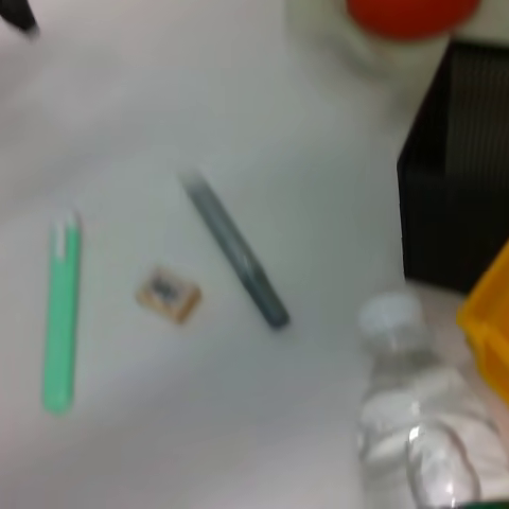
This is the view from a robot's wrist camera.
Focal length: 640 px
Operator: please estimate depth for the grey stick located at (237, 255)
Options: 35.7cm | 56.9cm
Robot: 35.7cm
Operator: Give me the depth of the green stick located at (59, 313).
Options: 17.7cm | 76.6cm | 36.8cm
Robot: 36.8cm
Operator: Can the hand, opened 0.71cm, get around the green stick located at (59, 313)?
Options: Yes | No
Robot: No
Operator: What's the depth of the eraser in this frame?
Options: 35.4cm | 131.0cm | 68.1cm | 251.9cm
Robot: 35.4cm
